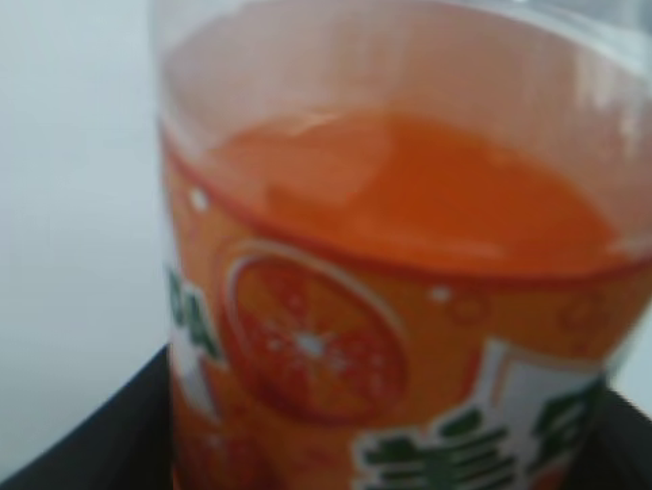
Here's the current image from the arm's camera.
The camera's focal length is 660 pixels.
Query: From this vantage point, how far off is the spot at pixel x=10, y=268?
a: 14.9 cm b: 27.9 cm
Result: b
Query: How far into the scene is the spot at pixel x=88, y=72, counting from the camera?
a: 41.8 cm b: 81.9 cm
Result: a
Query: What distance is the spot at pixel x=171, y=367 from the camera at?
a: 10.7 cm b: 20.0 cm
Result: a
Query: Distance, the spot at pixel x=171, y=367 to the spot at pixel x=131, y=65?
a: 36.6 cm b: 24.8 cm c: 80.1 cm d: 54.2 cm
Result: a
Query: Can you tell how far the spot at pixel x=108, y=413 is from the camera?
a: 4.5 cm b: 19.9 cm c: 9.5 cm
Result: c
